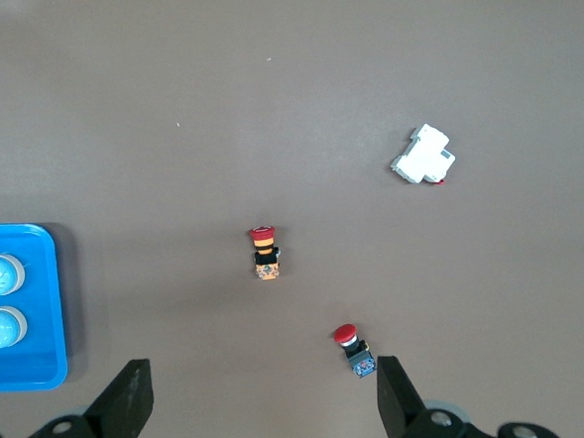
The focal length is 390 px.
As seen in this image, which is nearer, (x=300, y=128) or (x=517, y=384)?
(x=300, y=128)

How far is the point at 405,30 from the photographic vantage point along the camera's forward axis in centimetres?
56.8

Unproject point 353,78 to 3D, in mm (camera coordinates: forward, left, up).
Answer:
(575, -92, 210)

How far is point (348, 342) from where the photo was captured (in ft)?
1.923

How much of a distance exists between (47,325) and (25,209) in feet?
0.619

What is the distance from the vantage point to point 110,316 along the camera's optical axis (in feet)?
1.999

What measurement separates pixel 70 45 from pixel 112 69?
0.070 meters

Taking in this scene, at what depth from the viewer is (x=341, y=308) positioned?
0.612 meters

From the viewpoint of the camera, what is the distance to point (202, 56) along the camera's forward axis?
56.9cm

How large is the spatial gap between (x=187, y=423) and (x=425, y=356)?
410mm

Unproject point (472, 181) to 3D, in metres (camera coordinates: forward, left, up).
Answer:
(0.592, -0.279, 0.057)

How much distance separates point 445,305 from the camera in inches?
24.15

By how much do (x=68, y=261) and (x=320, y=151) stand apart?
43.1 centimetres

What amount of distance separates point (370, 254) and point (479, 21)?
0.382 meters

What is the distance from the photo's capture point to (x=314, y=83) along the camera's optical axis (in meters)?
0.575

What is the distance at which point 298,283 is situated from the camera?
23.89 inches

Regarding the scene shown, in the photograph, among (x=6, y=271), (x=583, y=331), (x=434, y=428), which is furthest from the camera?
(x=583, y=331)

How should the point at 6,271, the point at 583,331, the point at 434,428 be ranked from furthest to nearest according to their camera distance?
the point at 583,331, the point at 6,271, the point at 434,428

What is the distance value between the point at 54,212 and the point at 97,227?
0.071 meters

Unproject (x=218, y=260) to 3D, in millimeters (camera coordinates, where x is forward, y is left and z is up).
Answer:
(601, 115, -65)

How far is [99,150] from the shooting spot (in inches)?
22.86

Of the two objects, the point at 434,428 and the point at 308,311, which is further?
the point at 308,311

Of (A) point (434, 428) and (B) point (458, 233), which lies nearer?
(A) point (434, 428)
